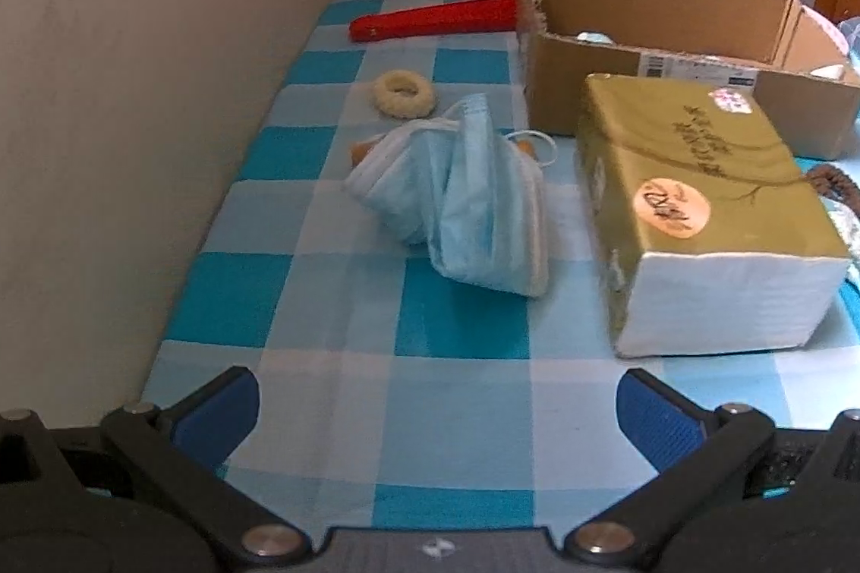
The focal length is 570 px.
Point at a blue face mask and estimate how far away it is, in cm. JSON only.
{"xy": [445, 184], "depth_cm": 23.9}
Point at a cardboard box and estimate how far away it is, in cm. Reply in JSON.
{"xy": [719, 248], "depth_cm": 18.2}
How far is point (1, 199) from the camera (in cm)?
13.3
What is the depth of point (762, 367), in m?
0.213
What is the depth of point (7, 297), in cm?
13.7
